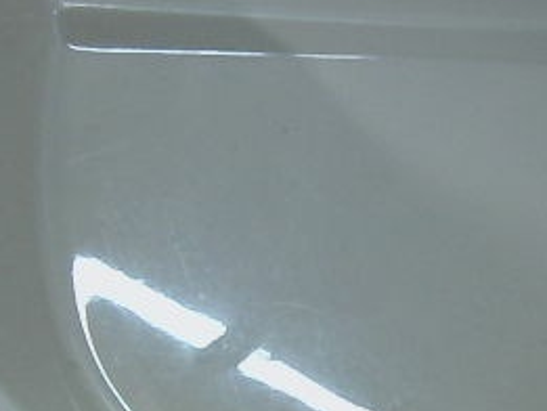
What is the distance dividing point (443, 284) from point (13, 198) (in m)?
0.096

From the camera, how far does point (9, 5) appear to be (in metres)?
0.240

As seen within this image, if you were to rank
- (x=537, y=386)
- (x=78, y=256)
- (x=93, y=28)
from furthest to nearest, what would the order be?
1. (x=93, y=28)
2. (x=78, y=256)
3. (x=537, y=386)

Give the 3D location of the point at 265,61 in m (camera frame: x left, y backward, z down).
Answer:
(0.002, -0.243, -0.034)

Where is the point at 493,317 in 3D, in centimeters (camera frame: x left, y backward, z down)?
(-4.9, -21.2, 2.5)

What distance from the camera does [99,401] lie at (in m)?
0.208

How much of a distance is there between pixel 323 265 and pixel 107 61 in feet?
0.241

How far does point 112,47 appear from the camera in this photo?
0.248m

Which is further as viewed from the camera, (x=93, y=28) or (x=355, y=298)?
(x=93, y=28)

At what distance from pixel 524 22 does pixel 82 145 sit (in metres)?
0.109

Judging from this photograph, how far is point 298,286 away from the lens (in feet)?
0.721

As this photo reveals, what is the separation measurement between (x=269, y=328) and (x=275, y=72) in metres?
0.064

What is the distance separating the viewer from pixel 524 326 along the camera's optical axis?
0.211m

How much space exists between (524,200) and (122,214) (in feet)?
0.303

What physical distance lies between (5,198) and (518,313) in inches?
4.51

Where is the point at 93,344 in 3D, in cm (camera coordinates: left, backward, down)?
(3.8, -21.6, 3.0)

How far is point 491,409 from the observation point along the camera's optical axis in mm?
204

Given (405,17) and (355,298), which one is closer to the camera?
(355,298)

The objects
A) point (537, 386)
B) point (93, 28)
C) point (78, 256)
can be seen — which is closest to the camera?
point (537, 386)

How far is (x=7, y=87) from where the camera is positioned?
0.235 m

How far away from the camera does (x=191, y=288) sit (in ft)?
0.728

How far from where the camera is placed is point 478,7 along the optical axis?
0.237 metres

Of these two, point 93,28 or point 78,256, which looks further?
point 93,28
